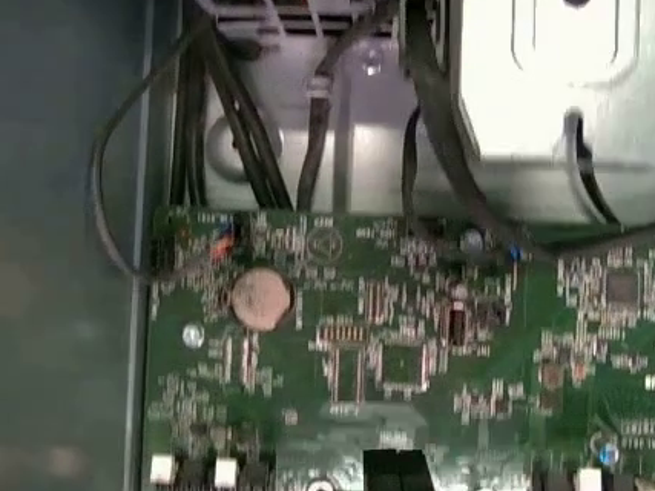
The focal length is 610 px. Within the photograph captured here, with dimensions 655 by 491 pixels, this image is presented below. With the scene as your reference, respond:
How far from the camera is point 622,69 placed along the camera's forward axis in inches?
4.84

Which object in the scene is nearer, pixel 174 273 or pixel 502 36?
pixel 502 36

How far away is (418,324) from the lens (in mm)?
208

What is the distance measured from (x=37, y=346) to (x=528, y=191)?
0.535 ft

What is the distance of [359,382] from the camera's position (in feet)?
0.689

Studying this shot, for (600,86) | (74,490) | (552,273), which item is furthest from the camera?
(552,273)

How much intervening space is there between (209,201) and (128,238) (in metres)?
0.038

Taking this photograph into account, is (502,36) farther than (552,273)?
No

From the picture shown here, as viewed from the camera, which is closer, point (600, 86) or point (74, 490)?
point (600, 86)

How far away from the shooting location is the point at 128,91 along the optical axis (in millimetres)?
194

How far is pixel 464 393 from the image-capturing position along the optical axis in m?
0.207

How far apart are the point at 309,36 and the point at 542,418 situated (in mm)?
156

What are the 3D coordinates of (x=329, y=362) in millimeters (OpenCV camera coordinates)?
(1, 40, 211)

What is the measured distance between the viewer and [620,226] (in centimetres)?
20.1

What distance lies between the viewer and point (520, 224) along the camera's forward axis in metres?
0.209

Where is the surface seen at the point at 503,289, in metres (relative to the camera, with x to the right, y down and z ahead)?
(0.060, 0.015, 0.206)

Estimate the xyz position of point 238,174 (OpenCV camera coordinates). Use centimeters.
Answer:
(-3.3, -2.6, 22.7)

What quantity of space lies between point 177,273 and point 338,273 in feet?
0.181

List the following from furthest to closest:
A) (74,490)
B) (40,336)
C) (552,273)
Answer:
(552,273)
(74,490)
(40,336)

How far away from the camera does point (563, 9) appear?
0.407ft

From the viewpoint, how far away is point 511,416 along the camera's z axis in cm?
20.6

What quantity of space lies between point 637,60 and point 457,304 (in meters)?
0.095

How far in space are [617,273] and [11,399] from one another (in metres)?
0.183
